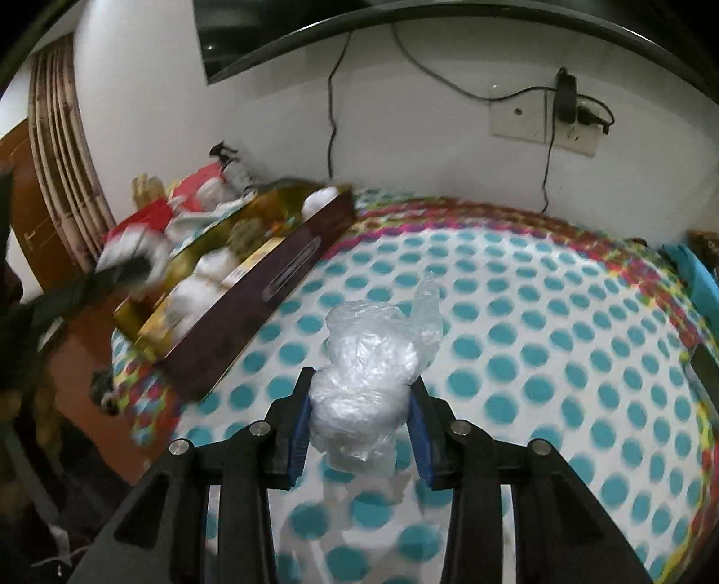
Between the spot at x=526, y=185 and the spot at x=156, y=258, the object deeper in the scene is the spot at x=526, y=185.
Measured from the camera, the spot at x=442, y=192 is 42.8 cm away.
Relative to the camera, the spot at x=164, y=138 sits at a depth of 66.8 cm.
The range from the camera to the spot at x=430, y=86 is 31.4 cm.
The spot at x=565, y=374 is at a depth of 16.2 cm.
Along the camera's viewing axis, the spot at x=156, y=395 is 19.8 cm out.
